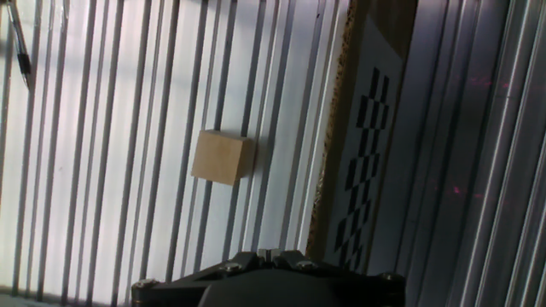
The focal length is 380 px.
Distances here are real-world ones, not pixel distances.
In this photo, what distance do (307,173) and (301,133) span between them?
57 millimetres

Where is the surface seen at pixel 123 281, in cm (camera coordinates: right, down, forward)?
(-23.0, 19.9, 58.7)

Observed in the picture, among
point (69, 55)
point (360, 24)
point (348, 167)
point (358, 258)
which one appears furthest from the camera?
point (69, 55)

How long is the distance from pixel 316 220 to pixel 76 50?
0.459 meters

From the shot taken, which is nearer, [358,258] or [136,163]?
[358,258]

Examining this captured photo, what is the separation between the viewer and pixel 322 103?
53.2cm

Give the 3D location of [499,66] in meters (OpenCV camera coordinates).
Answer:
(0.294, -0.109, 0.508)

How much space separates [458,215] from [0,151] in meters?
0.674

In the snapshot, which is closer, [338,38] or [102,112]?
[338,38]

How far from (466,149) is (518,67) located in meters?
0.124

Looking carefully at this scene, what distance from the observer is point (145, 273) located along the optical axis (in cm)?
58.2

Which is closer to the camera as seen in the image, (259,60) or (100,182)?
(259,60)

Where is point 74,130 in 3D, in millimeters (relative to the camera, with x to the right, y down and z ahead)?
(-295, -28, 569)

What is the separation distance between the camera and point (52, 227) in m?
0.588

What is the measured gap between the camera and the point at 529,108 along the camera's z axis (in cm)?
50.9

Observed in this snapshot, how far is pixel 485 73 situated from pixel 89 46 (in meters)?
0.547

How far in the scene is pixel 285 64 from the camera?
53.2 cm

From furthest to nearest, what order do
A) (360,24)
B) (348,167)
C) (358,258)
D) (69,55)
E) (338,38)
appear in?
(69,55)
(338,38)
(358,258)
(348,167)
(360,24)

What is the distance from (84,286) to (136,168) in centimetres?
20.4

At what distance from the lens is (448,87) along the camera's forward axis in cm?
51.6

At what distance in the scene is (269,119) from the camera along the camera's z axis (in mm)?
542

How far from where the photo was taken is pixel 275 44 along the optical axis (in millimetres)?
531

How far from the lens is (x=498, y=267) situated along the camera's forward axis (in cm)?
53.3
